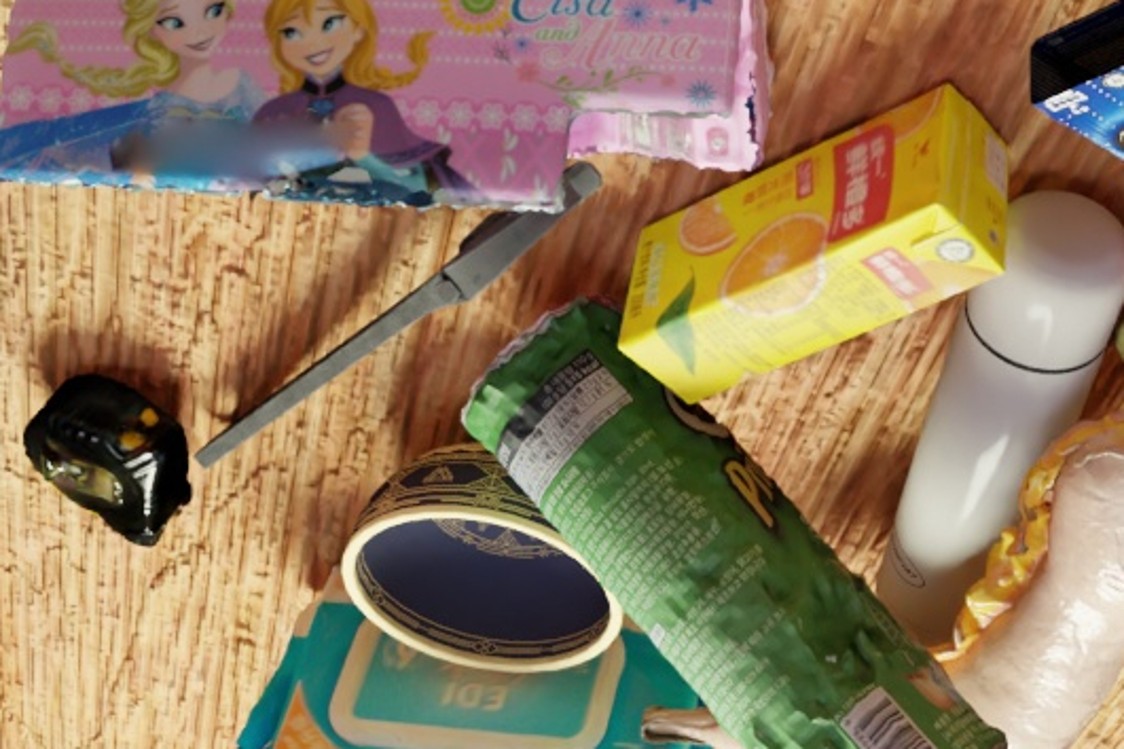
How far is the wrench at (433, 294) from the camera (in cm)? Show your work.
Opposite edges: (210, 466), (587, 163)
Actual span across the line of sight ≈ 17.8 cm
Apparent span = √((587 - 210)² + (466 - 163)²) = 484 px
Focal length ≈ 1940 px
Distance = focal length · actual span / apparent span = 1940 · 17.8 / 484 = 71.3 cm
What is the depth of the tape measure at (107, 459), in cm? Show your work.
Opposite edges: (45, 402), (187, 504)
Actual span across the line of sight ≈ 7.1 cm
Apparent span = √((187 - 45)² + (504 - 402)²) = 175 px
Distance = focal length · actual span / apparent span = 1940 · 7.1 / 175 = 78.7 cm
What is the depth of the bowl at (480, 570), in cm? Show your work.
Opposite edges: (405, 466), (577, 666)
Actual span across the line of sight ≈ 10.7 cm
Apparent span = √((577 - 405)² + (666 - 466)²) = 264 px
Distance = focal length · actual span / apparent span = 1940 · 10.7 / 264 = 78.6 cm
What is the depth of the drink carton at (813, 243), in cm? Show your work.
Opposite edges: (617, 344), (1006, 160)
Actual span across the line of sight ≈ 14.4 cm
Apparent span = √((1006 - 617)² + (344 - 160)²) = 430 px
Distance = focal length · actual span / apparent span = 1940 · 14.4 / 430 = 65.0 cm
